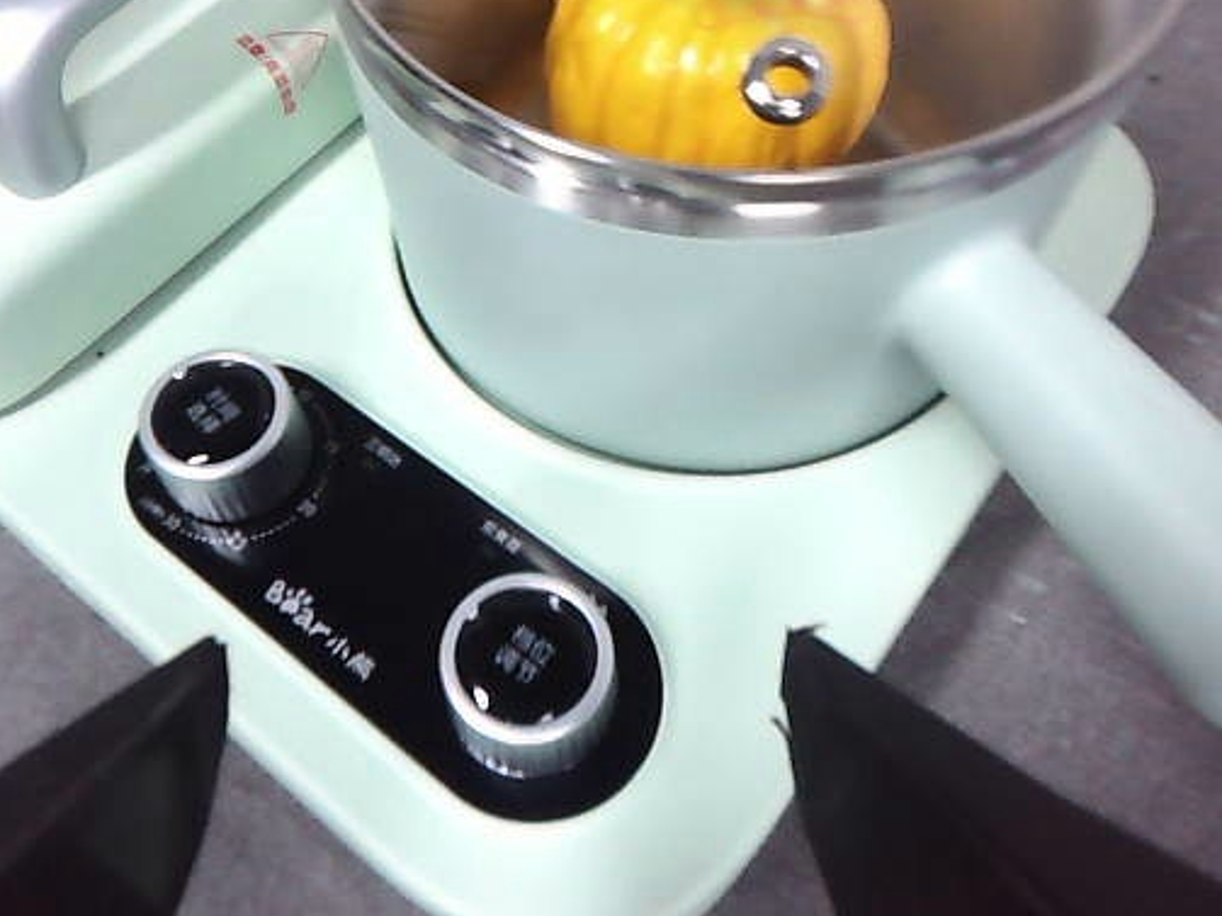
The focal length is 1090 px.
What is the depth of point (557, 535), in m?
0.24
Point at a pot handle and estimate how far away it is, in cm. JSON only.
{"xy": [1128, 465], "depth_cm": 16.7}
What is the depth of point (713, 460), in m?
0.24
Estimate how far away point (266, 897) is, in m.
0.25
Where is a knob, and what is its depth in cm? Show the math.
Position in the image: (222, 428)
Endpoints: (187, 360), (263, 512)
Size in the image = sqrt((263 - 187)^2 + (512 - 360)^2) = 170 px
Physical size ≈ 3.7 cm
Depth = focal length * physical size / size in the image = 1090 * 3.7 / 170 = 23.7 cm
